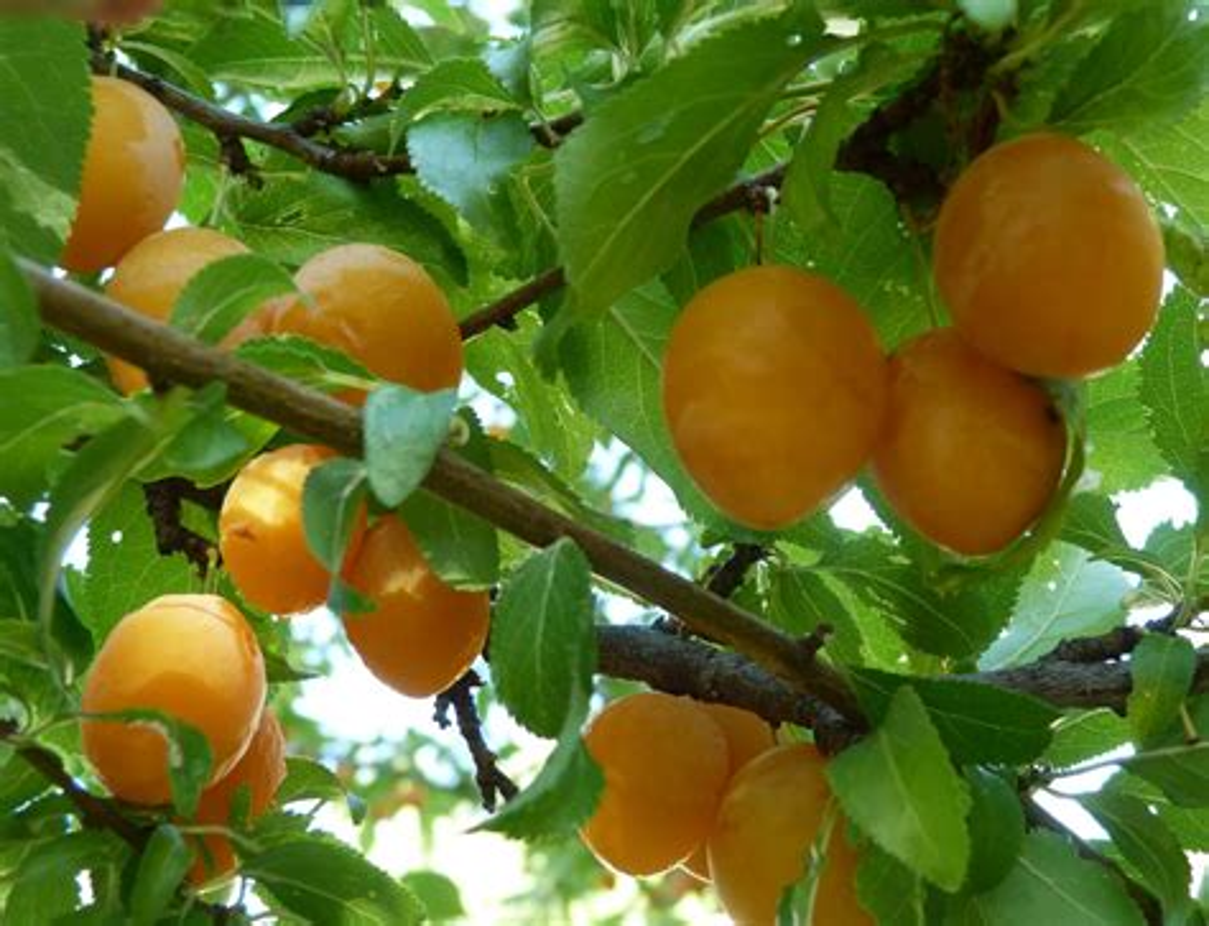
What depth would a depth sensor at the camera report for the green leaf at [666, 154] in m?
0.384 m

